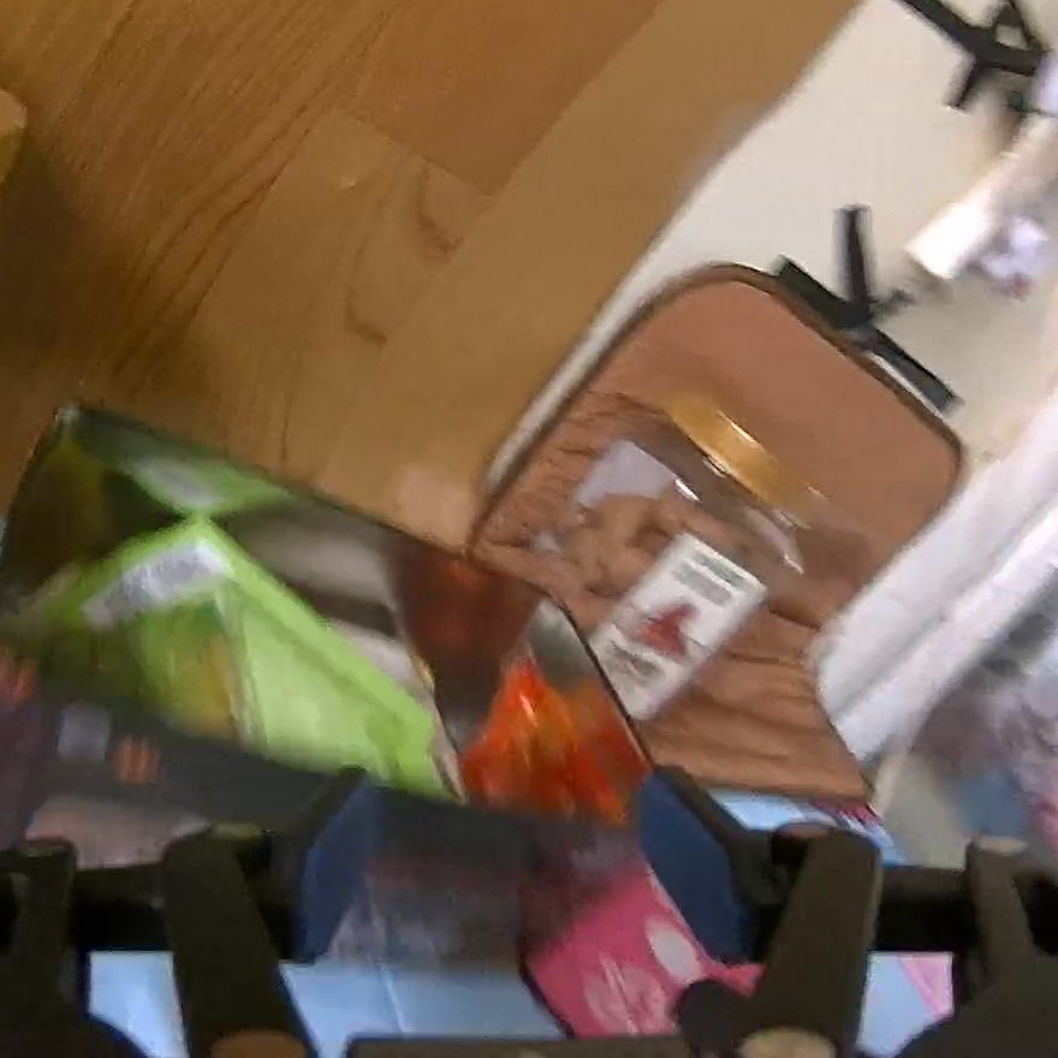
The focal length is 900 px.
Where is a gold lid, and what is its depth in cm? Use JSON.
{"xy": [703, 422], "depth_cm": 39.5}
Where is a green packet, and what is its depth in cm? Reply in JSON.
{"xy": [176, 623], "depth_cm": 23.8}
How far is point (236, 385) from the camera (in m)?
0.38
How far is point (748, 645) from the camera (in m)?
0.63
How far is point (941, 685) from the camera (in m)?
0.70
